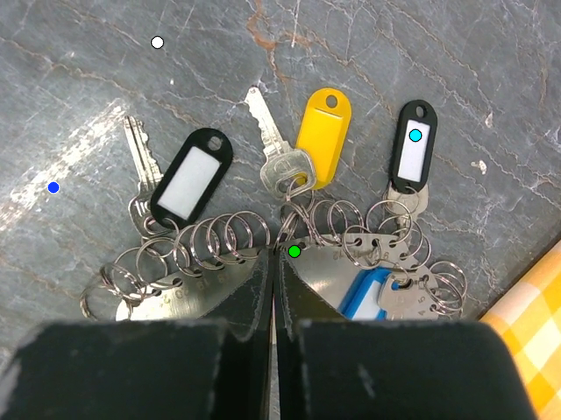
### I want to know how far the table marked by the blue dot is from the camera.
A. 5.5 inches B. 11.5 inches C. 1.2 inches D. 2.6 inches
A

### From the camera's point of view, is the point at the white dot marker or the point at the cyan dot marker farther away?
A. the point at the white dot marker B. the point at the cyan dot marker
B

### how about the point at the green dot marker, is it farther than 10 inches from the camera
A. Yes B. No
B

